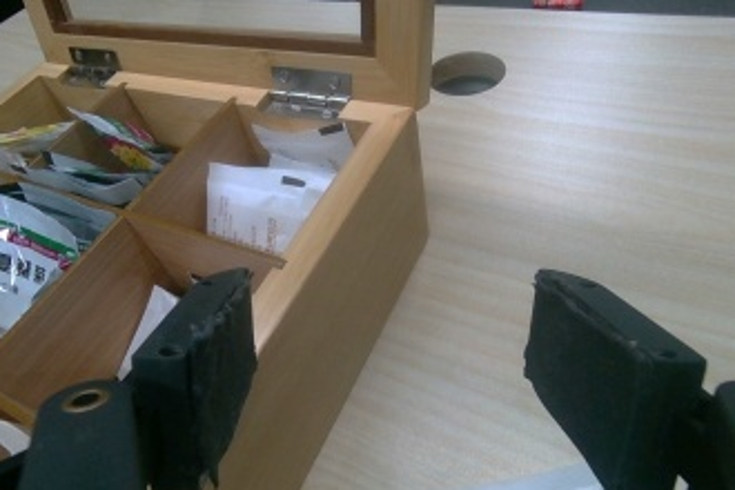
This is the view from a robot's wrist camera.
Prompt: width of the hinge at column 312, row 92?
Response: About 1.7 cm, judging by the image.

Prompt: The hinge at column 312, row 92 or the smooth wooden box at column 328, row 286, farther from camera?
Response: Looks like the hinge.

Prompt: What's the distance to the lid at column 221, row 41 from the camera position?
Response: Looks like 20.9 cm.

